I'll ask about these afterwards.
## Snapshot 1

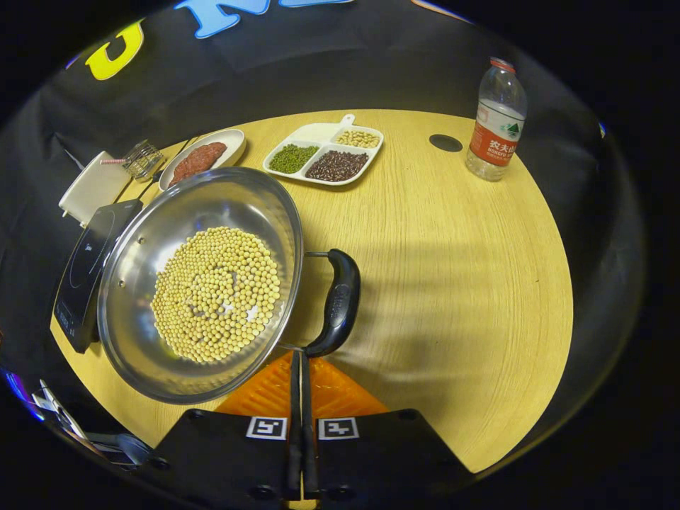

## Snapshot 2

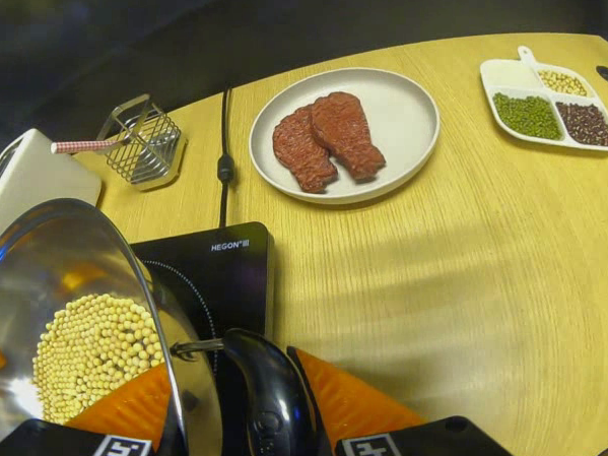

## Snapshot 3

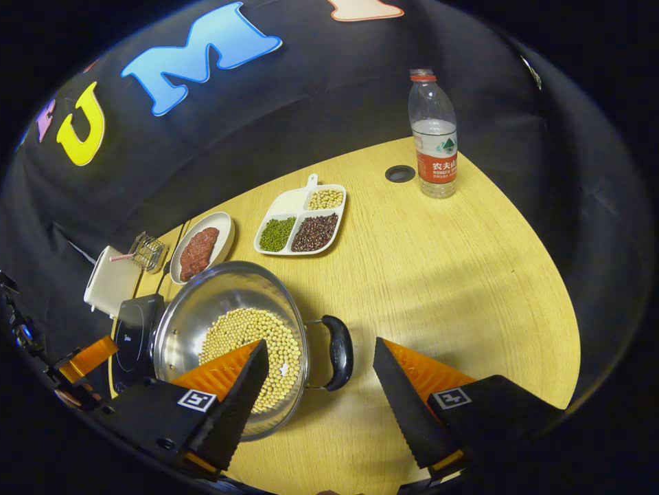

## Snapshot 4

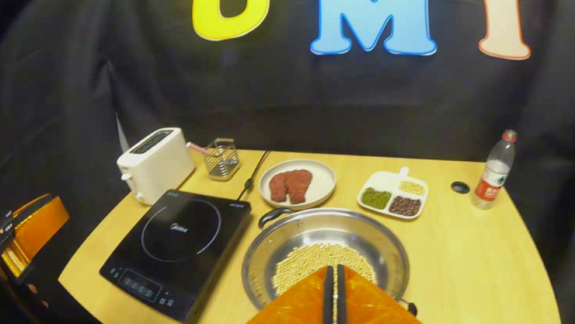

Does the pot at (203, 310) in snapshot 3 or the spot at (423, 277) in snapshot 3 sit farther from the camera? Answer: the pot at (203, 310) in snapshot 3
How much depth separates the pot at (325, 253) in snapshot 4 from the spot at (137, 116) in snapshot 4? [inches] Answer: 18.7 inches
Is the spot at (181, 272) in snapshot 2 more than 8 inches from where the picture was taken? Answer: yes
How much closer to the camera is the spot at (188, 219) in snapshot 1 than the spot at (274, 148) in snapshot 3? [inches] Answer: 9.1 inches
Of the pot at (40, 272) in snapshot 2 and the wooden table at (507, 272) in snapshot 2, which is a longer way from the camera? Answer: the wooden table
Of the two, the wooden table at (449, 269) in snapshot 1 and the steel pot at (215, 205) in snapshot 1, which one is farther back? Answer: the steel pot
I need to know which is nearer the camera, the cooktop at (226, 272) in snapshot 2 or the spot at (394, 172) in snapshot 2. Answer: the cooktop at (226, 272) in snapshot 2
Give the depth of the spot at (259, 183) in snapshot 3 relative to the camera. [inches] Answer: 21.5 inches
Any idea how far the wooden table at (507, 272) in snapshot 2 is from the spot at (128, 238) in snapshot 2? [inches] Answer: 16.1 inches
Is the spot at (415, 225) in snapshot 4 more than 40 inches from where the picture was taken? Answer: no
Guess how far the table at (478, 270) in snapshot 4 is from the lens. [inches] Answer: 12.9 inches
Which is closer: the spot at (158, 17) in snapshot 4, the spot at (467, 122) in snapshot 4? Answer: the spot at (467, 122) in snapshot 4
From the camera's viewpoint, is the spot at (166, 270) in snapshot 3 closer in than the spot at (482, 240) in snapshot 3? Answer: no
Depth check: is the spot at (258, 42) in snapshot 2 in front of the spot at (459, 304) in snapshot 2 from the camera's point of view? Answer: no
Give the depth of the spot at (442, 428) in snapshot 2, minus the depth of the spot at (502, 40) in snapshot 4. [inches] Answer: -13.8 inches
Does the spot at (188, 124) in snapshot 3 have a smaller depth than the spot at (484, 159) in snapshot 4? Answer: yes
